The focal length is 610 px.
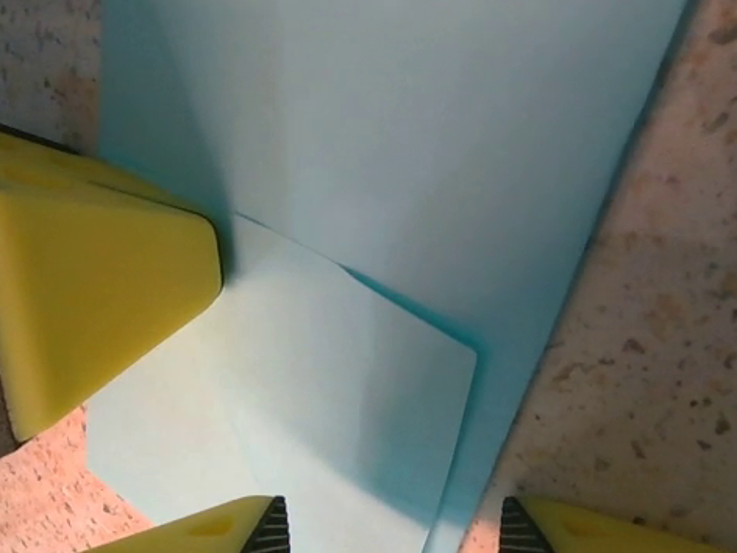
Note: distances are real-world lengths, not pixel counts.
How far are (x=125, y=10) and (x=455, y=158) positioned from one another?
6.9 cm

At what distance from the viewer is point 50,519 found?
185 mm

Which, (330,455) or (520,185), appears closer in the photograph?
(520,185)

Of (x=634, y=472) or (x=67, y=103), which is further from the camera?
(x=67, y=103)

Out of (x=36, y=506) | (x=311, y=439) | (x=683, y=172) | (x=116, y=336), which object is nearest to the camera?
(x=683, y=172)

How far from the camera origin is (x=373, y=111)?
8.7 centimetres

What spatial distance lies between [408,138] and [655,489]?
2.25 inches

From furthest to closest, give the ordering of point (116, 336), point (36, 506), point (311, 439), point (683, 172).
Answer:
point (36, 506) > point (311, 439) > point (116, 336) > point (683, 172)

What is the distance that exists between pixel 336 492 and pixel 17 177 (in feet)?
0.24

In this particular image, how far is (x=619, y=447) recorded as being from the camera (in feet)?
0.26

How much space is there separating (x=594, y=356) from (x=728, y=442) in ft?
0.06

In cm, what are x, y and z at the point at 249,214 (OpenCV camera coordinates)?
(-2.0, -1.0, 10.6)

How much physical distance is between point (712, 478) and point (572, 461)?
0.058ft

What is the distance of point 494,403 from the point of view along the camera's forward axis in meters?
0.09

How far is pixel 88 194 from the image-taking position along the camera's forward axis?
0.297 ft

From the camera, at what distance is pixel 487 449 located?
9.0cm

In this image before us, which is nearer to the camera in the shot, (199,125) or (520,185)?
(520,185)

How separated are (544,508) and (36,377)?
7.0 centimetres

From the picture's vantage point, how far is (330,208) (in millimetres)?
96

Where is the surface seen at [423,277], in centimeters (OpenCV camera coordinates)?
(0.8, 0.0, 8.9)

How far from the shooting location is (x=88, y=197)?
0.09m

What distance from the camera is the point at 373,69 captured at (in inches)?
3.36

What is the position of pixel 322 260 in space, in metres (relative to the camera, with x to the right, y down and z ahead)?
(-0.007, -0.003, 0.099)
